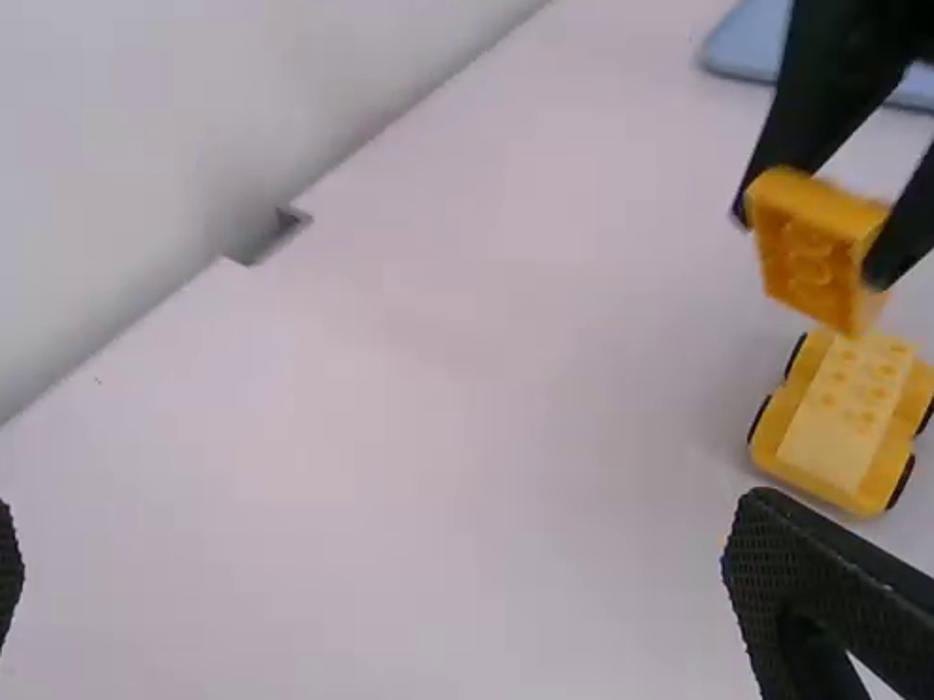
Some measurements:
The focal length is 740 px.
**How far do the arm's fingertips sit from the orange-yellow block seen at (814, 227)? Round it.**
About 0.16 meters

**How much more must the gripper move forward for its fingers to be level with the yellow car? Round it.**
About 0.18 meters

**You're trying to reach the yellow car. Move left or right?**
Right

